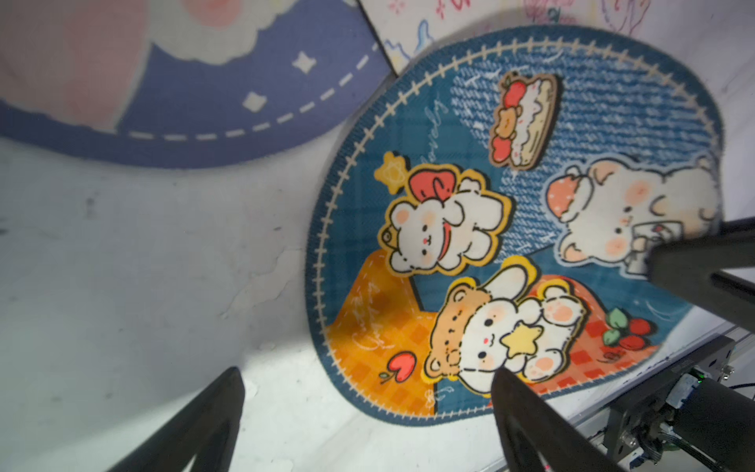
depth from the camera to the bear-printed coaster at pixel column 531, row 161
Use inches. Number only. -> 4.3
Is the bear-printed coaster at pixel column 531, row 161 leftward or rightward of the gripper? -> right
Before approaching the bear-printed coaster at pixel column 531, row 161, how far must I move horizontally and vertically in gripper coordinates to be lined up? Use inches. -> right by 2.5, up by 2.5
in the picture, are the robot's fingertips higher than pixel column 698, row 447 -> yes
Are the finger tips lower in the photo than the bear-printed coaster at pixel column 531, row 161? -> yes
